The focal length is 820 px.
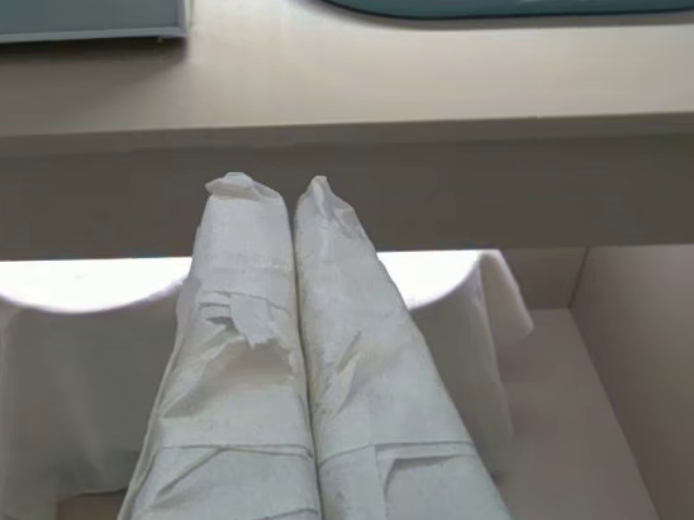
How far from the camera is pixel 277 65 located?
0.52 m

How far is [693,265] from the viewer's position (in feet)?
2.65

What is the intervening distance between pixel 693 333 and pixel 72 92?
1.974ft

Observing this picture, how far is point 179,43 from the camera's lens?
540 mm

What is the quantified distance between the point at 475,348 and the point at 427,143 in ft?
1.10

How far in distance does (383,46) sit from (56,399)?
0.45 m

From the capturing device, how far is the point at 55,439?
0.77 meters

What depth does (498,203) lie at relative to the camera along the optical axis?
20.53 inches

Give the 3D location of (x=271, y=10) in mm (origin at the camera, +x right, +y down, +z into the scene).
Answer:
(-55, -176, 582)

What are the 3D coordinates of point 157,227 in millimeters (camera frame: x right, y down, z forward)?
(-120, -21, 509)

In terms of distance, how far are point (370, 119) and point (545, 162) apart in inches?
4.26

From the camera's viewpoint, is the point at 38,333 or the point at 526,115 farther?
the point at 38,333

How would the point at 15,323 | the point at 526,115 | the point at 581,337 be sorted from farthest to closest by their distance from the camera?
the point at 581,337 > the point at 15,323 > the point at 526,115

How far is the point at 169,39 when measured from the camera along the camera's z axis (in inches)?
21.35

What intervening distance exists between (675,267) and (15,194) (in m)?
0.62

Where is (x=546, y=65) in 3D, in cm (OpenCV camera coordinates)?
(11.9, -12.0, 53.3)

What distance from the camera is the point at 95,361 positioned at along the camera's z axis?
2.387 feet

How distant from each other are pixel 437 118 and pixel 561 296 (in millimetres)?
647

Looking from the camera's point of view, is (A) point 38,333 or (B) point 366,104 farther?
(A) point 38,333

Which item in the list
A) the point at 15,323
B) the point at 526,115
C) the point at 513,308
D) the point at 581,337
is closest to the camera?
the point at 526,115

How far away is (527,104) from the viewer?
496 millimetres

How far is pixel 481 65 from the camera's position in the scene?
53.1 cm

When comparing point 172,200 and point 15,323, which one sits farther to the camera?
point 15,323
